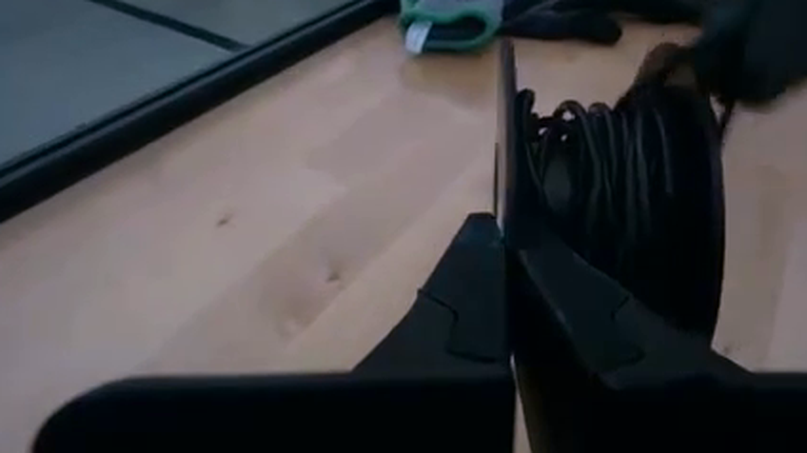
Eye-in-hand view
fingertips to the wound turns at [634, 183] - 3 cm to the right, 0 cm up, 2 cm forward
